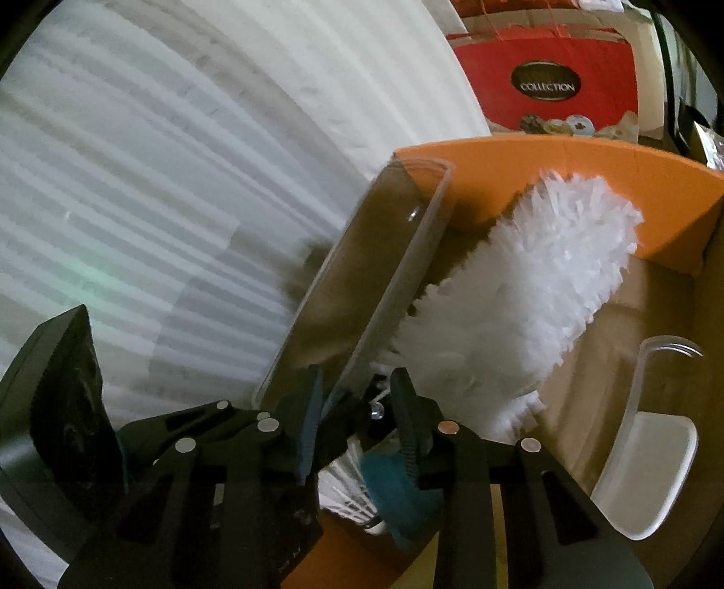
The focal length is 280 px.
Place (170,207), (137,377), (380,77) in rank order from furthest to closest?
(137,377) → (170,207) → (380,77)

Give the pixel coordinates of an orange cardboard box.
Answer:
(588, 164)

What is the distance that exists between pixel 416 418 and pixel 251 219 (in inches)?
10.61

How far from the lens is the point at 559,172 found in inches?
4.44

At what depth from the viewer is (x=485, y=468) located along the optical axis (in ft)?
0.183

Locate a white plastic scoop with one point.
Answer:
[646,467]

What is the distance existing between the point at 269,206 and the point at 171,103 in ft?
0.507

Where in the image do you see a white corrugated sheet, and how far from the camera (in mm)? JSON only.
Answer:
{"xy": [158, 159], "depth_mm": 183}

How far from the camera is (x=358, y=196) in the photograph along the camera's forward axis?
0.281 m

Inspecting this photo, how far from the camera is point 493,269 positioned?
0.404 ft

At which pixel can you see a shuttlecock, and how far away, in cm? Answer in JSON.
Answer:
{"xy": [348, 490], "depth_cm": 13.6}

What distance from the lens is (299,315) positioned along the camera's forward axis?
0.163m

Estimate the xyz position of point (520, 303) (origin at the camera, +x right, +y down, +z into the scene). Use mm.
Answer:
(75, 2, 111)

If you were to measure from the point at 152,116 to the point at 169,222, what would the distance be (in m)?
0.115

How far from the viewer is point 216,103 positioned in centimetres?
16.7

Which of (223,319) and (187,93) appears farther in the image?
(223,319)

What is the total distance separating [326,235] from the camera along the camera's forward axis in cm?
33.2

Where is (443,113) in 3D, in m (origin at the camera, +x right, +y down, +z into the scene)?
(0.106, -0.225, 0.269)

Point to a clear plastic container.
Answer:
[362, 272]

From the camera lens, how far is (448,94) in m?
0.259

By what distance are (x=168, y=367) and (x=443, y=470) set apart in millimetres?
377

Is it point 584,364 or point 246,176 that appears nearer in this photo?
point 584,364
